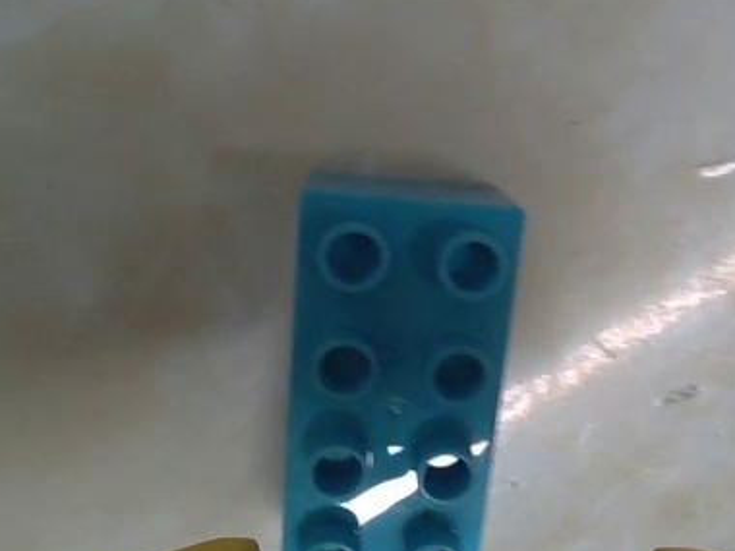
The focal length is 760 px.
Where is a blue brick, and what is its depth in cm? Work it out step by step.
Pixel: (407, 387)
Endpoints: (290, 380), (499, 394)
Apparent span = √((499 - 290)² + (394 - 380)²) = 209 px
Physical span ≈ 3.0 cm
Distance from the camera = focal length × physical span / apparent span = 760 × 3.0 / 209 = 10.9 cm
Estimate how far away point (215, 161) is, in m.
0.118
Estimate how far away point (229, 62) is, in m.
0.114
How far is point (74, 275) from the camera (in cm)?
12.0
